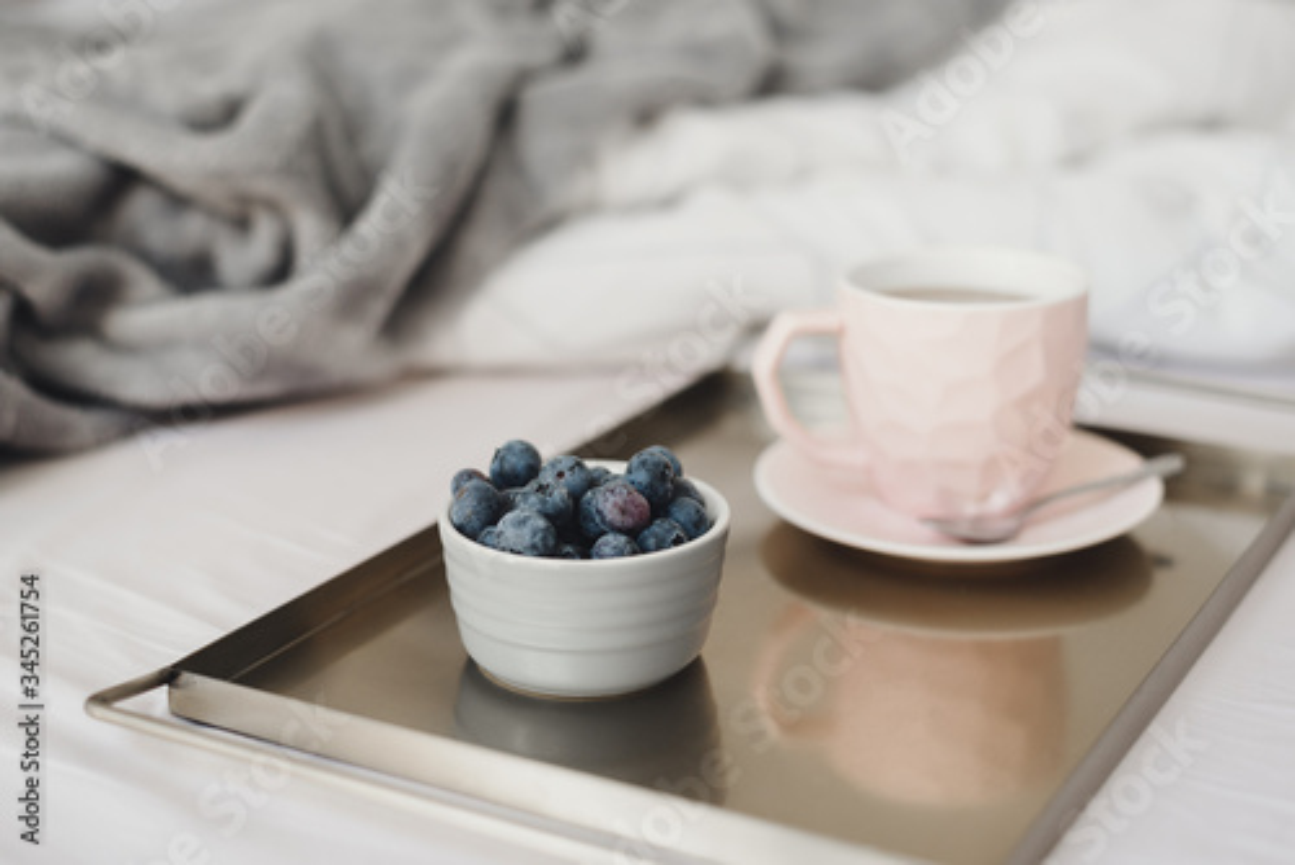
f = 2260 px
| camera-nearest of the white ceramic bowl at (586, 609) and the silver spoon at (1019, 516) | the white ceramic bowl |
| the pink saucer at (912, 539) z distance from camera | 83 cm |
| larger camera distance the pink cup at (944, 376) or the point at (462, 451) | the point at (462, 451) |
